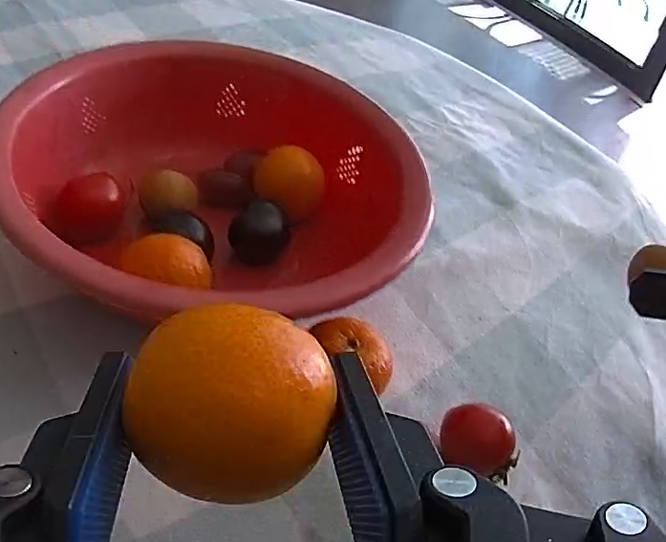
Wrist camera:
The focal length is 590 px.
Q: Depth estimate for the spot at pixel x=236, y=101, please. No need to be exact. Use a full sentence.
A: The camera is separated from the spot at pixel x=236, y=101 by 12 inches.
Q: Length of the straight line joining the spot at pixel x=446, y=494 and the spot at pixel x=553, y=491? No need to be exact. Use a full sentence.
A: Measured point to point, the spot at pixel x=446, y=494 and the spot at pixel x=553, y=491 are 8 inches apart.
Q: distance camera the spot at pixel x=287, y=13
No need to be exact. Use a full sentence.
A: The image puts the spot at pixel x=287, y=13 at a depth of 20 inches.
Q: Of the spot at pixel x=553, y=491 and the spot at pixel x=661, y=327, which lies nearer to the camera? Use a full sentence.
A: Of the spot at pixel x=661, y=327 and the spot at pixel x=553, y=491, the one nearer the lens is the spot at pixel x=553, y=491.
